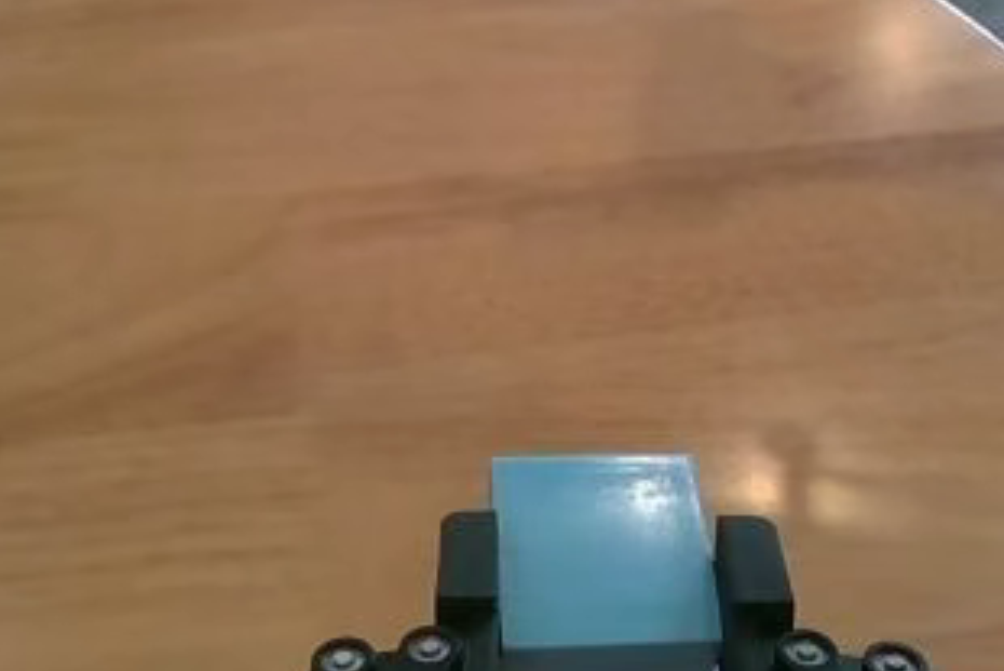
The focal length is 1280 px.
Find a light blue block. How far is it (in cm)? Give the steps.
Location: (604, 546)
Opposite edges: (503, 599), (713, 593)
Apparent size = √((713 - 503)² + (599 - 593)²) = 210 px
Actual size ≈ 2.9 cm
Distance from the camera = focal length × actual size / apparent size = 1280 × 2.9 / 210 = 17.7 cm
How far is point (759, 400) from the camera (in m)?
0.309
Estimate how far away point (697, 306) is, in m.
0.329
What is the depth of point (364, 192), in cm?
35.9
